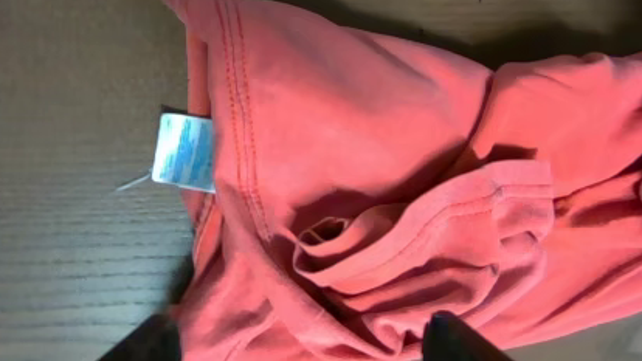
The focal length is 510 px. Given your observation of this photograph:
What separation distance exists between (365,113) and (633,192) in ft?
0.550

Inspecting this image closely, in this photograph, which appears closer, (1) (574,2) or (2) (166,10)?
(2) (166,10)

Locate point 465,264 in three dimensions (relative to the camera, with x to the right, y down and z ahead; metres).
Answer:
(0.067, 0.038, 0.237)

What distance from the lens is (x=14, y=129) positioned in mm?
214

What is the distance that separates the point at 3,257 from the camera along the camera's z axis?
221 mm

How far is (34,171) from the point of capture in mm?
219

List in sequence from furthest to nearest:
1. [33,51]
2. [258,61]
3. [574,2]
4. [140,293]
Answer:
1. [574,2]
2. [140,293]
3. [33,51]
4. [258,61]

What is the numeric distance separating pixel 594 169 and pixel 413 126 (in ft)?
0.368

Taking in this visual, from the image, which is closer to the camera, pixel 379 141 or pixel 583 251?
pixel 379 141

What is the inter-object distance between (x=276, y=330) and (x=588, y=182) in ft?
0.582

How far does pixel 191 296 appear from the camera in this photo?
234mm

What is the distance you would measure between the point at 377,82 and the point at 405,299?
0.100 meters

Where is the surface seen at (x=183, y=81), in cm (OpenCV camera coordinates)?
(-6.4, -4.6, 22.9)

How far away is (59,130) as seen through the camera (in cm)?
21.9

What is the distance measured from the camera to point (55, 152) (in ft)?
0.721

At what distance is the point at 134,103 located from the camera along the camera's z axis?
0.225 metres

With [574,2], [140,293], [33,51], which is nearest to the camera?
[33,51]

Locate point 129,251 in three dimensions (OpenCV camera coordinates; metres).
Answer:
(-0.090, 0.033, 0.234)

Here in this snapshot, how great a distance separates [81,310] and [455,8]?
0.236m

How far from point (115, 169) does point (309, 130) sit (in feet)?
0.306

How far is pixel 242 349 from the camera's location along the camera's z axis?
23.7cm

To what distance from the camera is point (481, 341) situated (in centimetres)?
8.0
